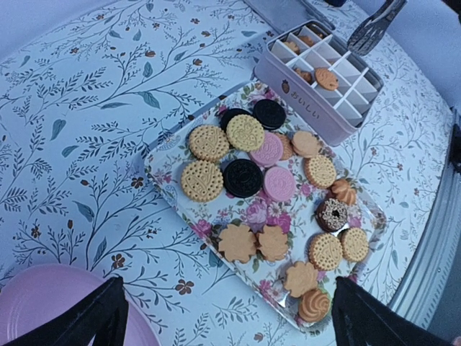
[INFO] the pink plate seen at <44, 291> from gripper fingertips: 226 mm
[INFO] the brown cookie seen at <238, 241> from gripper fingertips: 160 mm
[INFO] the floral tray seen at <167, 161> from gripper fingertips: 206 mm
[INFO] the tan round cookie seen at <202, 182> from gripper fingertips: 180 mm
